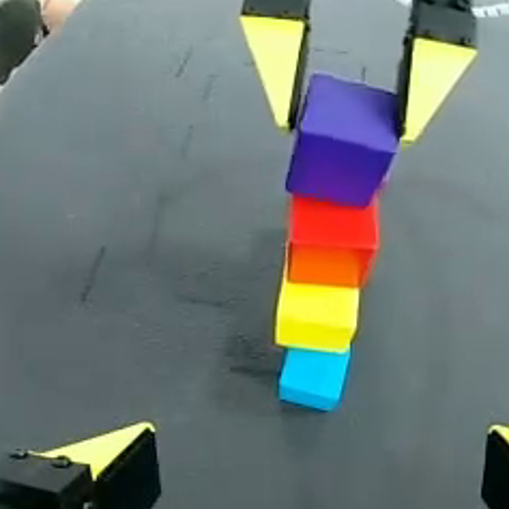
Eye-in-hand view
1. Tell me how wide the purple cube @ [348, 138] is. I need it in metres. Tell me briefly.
About 0.031 m across.
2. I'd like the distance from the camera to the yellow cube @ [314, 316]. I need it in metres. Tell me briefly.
Roughly 0.171 m from the viewpoint.
